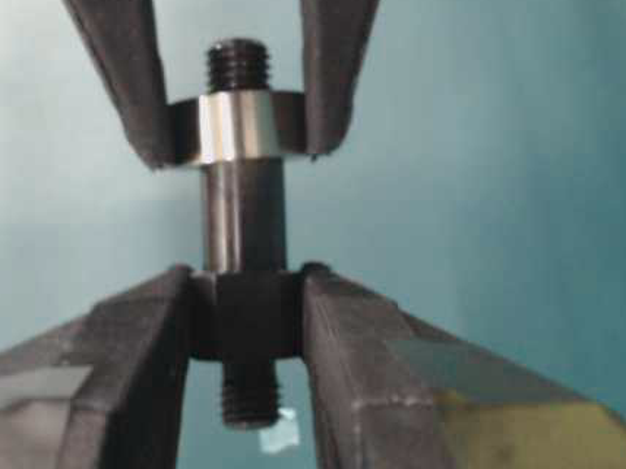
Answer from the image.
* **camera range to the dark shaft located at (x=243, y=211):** 16 cm
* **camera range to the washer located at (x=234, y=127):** 16 cm
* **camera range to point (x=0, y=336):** 31 cm
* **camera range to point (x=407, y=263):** 31 cm
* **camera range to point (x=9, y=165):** 34 cm
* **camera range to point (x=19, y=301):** 32 cm
